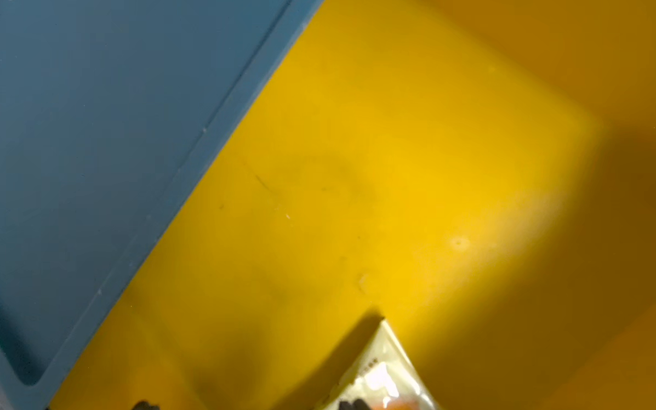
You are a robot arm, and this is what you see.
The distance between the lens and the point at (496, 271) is 5.7 in.
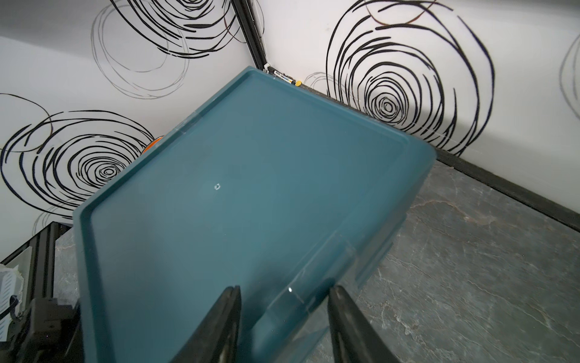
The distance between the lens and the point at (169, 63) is 20.8 in.
